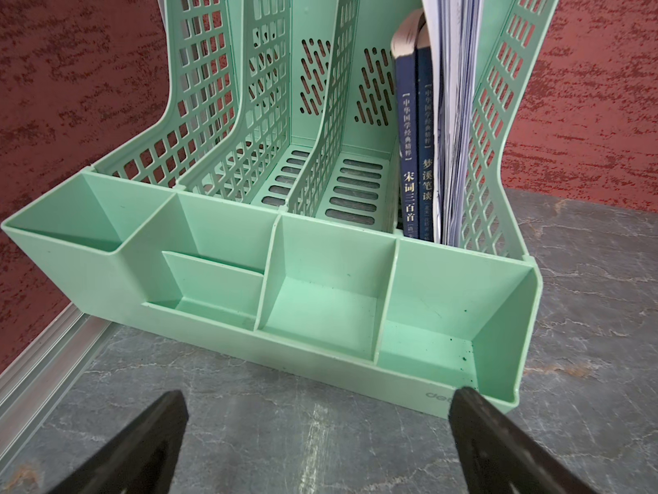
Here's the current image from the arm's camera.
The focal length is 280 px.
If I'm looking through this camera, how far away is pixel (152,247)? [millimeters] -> 182 mm.
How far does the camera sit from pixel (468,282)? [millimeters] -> Estimated at 189 mm.
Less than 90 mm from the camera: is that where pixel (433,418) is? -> No.
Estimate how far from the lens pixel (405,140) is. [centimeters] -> Estimated at 14.3 cm.
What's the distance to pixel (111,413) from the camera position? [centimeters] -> Roughly 17.9 cm from the viewpoint.
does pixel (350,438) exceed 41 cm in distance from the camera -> No.
